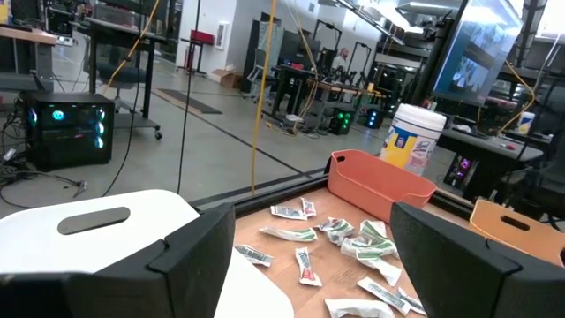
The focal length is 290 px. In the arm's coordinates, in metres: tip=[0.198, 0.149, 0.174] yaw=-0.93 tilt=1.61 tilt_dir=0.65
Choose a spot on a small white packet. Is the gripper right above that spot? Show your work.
Small white packet: pixel (367, 283)
Spot straight below the gripper: below the image
Offset right in the image ~ 0.135 m
Offset up in the image ~ 0.190 m
Image right, in the arm's axes = (cos(yaw), sin(yaw)) = (cos(-0.93), sin(-0.93)) = (0.598, -0.802)
Image up, in the arm's axes = (-sin(yaw), cos(yaw)) = (0.802, 0.598)
Move = offset right * image right + offset up * image up = 0.135 * (0.598, -0.802) + 0.190 * (0.802, 0.598) = (0.233, 0.005) m
Goal = tip + move = (0.198, 0.149) + (0.233, 0.005) = (0.431, 0.154) m
Length of the move = sqrt(0.233**2 + 0.005**2) = 0.233 m
Lined up (within 0.02 m)? 0.233 >= 0.02, so no
